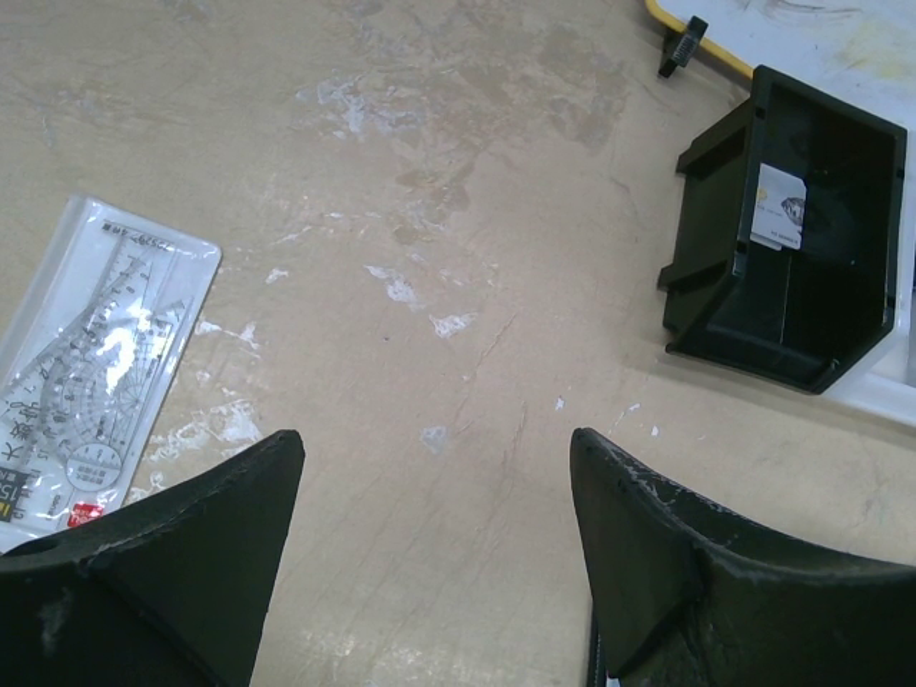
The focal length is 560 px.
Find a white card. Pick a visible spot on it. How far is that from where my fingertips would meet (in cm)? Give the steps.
Where the fingertips would meet: pixel (434, 442), depth: about 14.8 cm
White card: pixel (777, 222), depth: about 41.2 cm
Forward = object depth - fingertip depth = 41.2 - 14.8 = 26.4 cm
Right of the fingertips: about 24.2 cm
Down from the fingertips: about -11.9 cm
Total distance = sqrt(forward^2 + right^2 + down^2) = sqrt(26.4^2 + 24.2^2 + (-11.9)^2) = 37.7 cm
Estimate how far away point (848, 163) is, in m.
0.392
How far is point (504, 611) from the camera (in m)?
0.333
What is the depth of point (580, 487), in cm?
13.4
